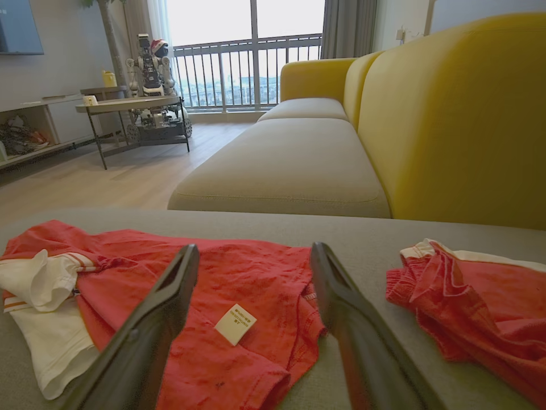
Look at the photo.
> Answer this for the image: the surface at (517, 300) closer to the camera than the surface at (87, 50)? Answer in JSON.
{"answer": true}
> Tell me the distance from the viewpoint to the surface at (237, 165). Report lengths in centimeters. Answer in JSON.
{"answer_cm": 80}
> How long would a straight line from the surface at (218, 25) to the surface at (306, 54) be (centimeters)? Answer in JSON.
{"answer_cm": 107}
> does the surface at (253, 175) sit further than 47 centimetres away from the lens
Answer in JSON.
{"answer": true}
